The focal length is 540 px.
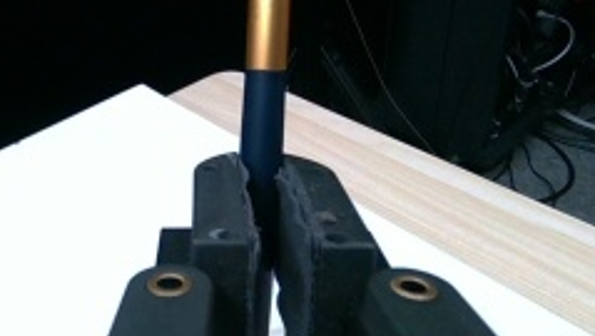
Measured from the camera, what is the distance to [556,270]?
0.329m

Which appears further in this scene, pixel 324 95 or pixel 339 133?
pixel 324 95

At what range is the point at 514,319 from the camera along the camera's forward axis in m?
0.276

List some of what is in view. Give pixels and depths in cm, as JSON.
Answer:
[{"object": "dark pen", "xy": [260, 110], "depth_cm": 8.7}]

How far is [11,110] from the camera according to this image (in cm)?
83.6

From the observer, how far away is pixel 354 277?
0.248ft

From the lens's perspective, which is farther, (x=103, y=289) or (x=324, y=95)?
(x=324, y=95)

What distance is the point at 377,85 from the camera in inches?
53.46

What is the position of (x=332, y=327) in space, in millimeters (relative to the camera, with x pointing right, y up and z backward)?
(5, -22, -77)

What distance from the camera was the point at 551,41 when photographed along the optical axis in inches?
55.47

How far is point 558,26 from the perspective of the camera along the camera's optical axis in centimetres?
141.0

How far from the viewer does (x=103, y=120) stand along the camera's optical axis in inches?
16.93

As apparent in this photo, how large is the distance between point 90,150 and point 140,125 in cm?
4.6

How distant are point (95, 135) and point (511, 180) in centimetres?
117.2

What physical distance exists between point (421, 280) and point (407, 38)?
1255mm

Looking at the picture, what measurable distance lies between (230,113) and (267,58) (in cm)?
38.6

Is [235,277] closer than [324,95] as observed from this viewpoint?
Yes

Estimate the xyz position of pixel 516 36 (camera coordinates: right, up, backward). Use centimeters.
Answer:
(49.7, 30.7, -134.6)
